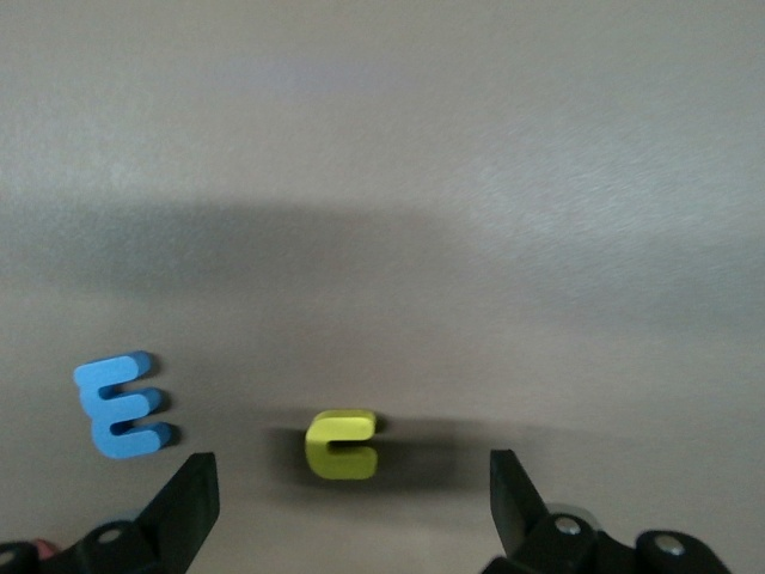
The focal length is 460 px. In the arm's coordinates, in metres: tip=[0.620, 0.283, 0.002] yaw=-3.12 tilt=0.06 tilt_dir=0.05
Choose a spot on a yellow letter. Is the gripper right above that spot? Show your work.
Yellow letter: pixel (336, 463)
Going straight down, the gripper lands at: (354, 457)
Error right in the image ≈ -0.007 m
Error up in the image ≈ -0.001 m
Image right, in the arm's axes = (cos(yaw), sin(yaw)) = (cos(-3.12), sin(-3.12)) = (-1.000, -0.022)
Image up, in the arm's axes = (-sin(yaw), cos(yaw)) = (0.022, -1.000)
Move = error right · image right + error up · image up = -0.007 · (-1.000, -0.022) + (-0.001) · (0.022, -1.000) = (0.007, 0.001) m
Goal = tip + move = (0.620, 0.283) + (0.007, 0.001) = (0.627, 0.284) m
Distance to move = √(0.007² + 0.001²) = 0.007 m
Lined up (within 0.02 m)? 0.007 < 0.02, so yes
